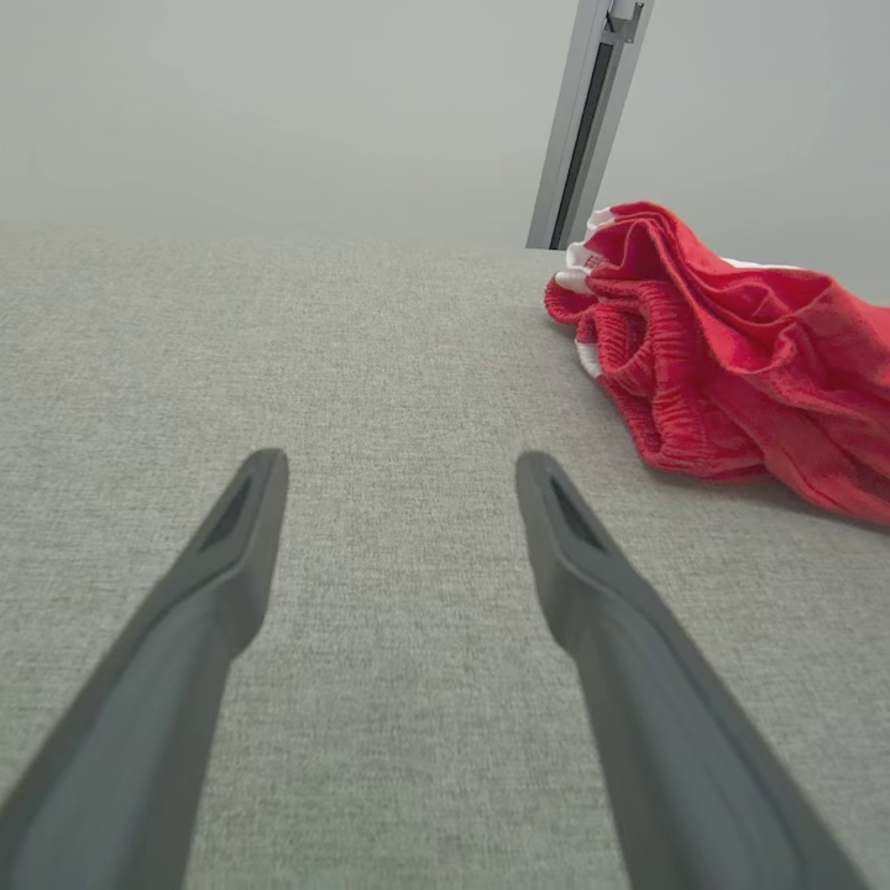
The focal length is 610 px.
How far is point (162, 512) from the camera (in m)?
0.187
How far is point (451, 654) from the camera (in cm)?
16.0
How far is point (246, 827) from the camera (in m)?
0.128
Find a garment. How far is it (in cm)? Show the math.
Location: (807, 382)
Endpoints: (789, 487), (859, 300)
Size in pixels = sqrt((859 - 789)^2 + (487 - 300)^2) = 200 px
True size: about 6.4 cm
Distance from the camera = focal length * true size / size in pixels = 610 * 6.4 / 200 = 19.5 cm
